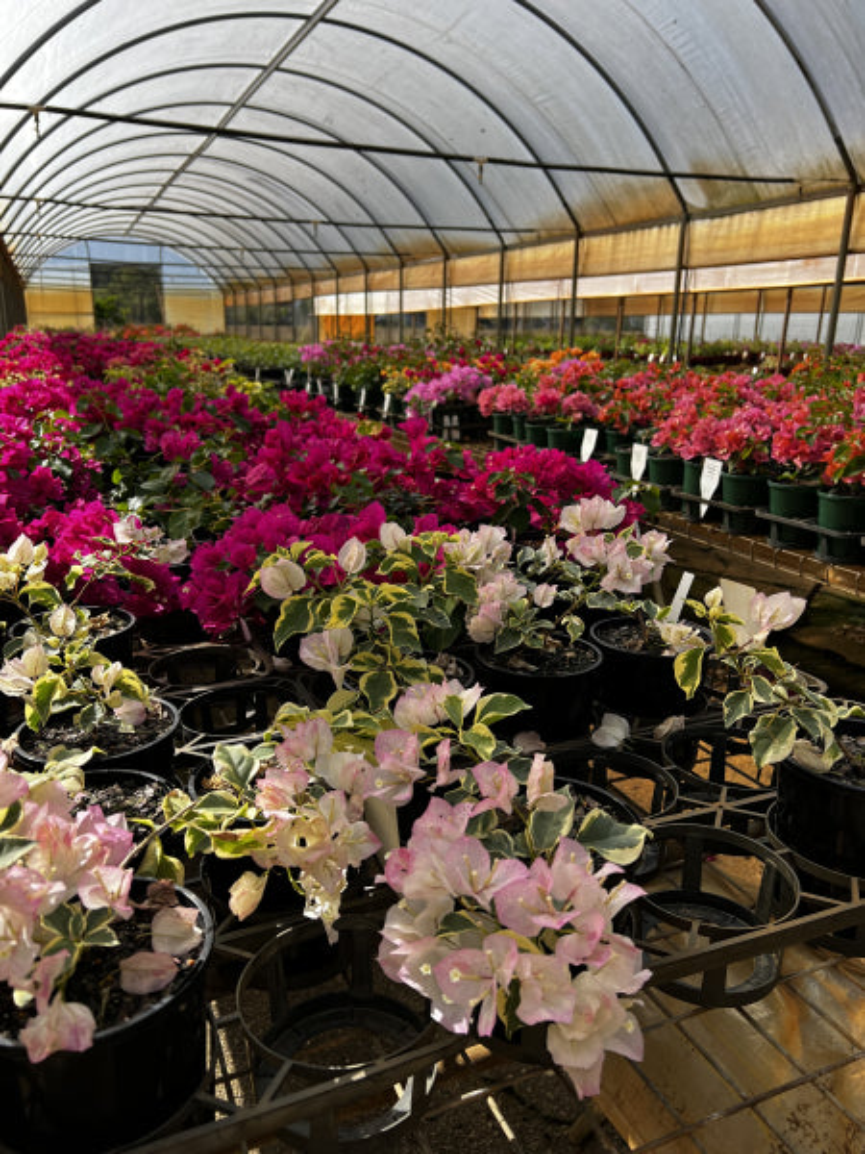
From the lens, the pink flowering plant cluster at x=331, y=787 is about one hundred nineteen centimetres away.
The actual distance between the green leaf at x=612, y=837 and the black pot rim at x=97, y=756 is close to fifty-nine centimetres.
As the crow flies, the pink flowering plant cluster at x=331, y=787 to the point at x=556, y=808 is twenty-two centimetres.
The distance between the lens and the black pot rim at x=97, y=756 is one hundred thirty-eight centimetres.
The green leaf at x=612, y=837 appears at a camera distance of one hundred nine centimetres.
